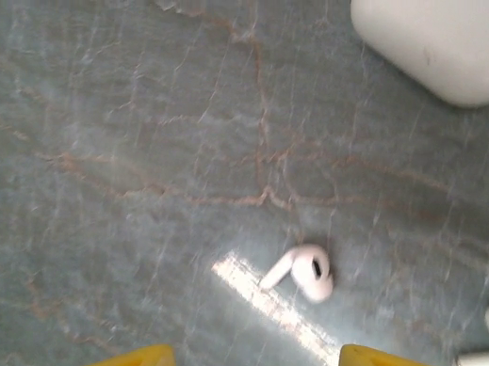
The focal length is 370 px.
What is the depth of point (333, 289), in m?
0.15
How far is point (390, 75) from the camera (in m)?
0.13
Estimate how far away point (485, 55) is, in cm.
10.4
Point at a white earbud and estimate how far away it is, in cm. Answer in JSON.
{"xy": [306, 261], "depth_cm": 13.9}
